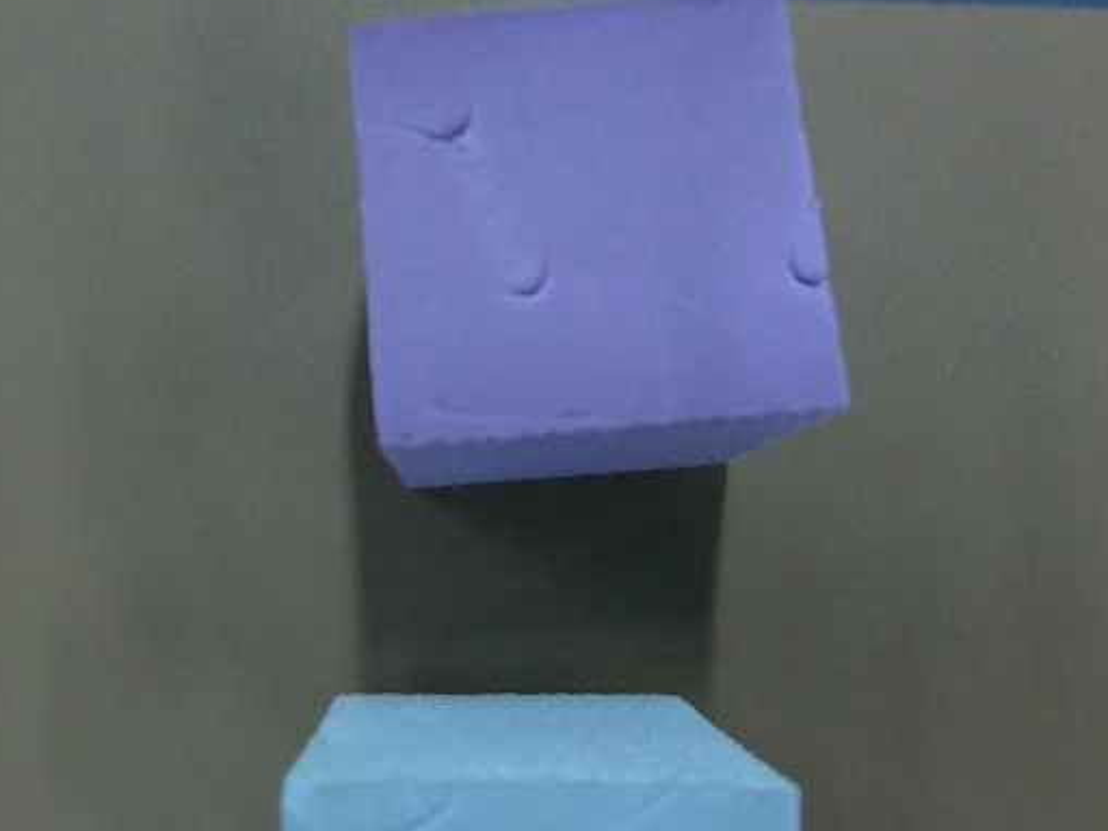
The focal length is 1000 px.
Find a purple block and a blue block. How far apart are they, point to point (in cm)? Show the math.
Purple block: at (600, 297), depth ≈ 13.2 cm
Blue block: at (438, 814), depth ≈ 11.5 cm
Offset across the image ≈ 6.5 cm
Depth offset = 13.2 - 11.5 = 1.7 cm
Straight-line distance = √(offset across the image² + depth offset²) = √(6.5² + 1.7²) = 6.7 cm
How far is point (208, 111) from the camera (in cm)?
20.1
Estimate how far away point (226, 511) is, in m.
0.19
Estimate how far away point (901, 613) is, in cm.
18.3
